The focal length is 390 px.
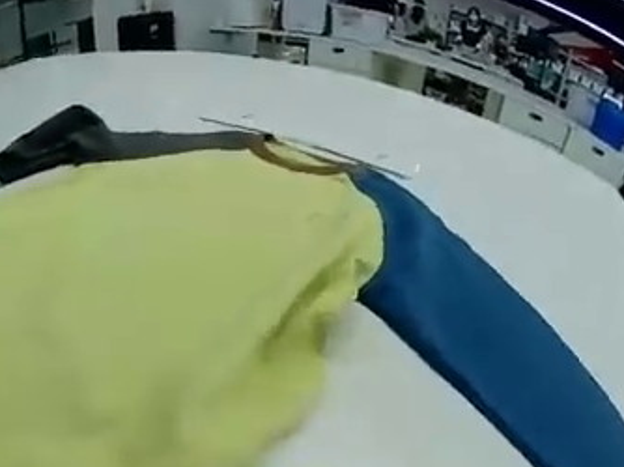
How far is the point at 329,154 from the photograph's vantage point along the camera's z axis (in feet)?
1.509

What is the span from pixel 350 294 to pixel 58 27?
5881 mm

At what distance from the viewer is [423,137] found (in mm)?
588

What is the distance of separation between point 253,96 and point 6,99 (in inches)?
24.51

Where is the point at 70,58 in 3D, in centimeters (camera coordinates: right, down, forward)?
(-84.6, -72.7, 119.3)

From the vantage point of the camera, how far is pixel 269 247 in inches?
10.75

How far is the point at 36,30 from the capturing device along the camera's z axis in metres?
4.027

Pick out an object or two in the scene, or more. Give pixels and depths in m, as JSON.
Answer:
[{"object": "shirt", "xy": [118, 337], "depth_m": 0.193}, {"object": "dark screen", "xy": [144, 30], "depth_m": 2.327}]

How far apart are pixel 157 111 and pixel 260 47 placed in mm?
2605

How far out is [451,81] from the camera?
4.223 meters

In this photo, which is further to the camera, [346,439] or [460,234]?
[460,234]

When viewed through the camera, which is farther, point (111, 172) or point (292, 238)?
point (111, 172)

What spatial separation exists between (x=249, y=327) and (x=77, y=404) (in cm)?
10.2

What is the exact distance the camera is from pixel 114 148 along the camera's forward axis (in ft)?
1.297

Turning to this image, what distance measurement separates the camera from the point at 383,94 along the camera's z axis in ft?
2.665

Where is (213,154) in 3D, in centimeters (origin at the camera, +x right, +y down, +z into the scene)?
(-10.0, -8.7, 40.7)

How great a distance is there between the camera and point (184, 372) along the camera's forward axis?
18.2 centimetres

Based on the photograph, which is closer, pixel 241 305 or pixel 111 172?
pixel 241 305
